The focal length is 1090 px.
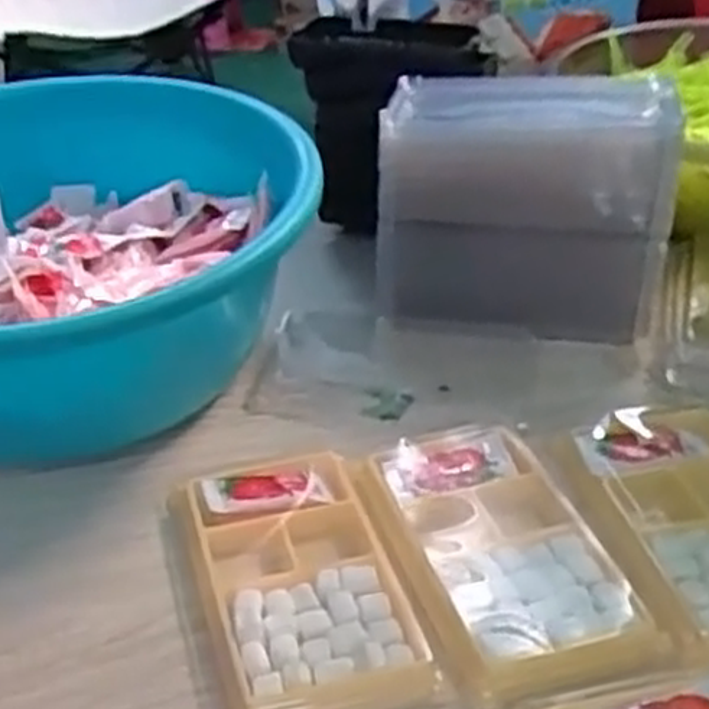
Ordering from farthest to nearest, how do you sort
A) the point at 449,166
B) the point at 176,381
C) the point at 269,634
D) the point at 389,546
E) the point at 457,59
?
the point at 457,59 > the point at 449,166 > the point at 176,381 > the point at 389,546 > the point at 269,634

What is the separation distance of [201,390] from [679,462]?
222mm

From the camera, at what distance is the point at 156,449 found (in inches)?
20.41

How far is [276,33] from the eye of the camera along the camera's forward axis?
2.687 metres

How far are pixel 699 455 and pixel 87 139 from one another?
1.284ft

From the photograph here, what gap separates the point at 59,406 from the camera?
1.535 ft

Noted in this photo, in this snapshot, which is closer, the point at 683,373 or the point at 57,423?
the point at 57,423

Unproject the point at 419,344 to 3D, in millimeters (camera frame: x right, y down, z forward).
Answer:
(34, -5, 594)

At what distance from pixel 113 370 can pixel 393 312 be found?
0.182 m

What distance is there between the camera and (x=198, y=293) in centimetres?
44.5

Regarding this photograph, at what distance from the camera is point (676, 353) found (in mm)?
545

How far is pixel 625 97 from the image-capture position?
0.578 m

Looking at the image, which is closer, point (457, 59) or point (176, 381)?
point (176, 381)

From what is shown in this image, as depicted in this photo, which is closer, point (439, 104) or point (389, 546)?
point (389, 546)

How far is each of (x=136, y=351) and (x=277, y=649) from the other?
137 millimetres

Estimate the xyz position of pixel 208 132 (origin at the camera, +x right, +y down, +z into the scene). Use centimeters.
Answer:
(-8.5, -13.0, 62.9)

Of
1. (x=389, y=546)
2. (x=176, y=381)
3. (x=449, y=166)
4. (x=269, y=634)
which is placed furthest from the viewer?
(x=449, y=166)

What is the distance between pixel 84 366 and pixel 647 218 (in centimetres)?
28.1

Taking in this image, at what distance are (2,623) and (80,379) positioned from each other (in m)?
0.105

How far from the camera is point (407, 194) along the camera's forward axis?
55.8cm

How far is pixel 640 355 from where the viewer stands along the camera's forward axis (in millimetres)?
573

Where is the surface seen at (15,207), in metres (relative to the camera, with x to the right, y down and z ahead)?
(-0.218, -0.095, 0.684)

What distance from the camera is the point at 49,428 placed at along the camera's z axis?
1.593ft
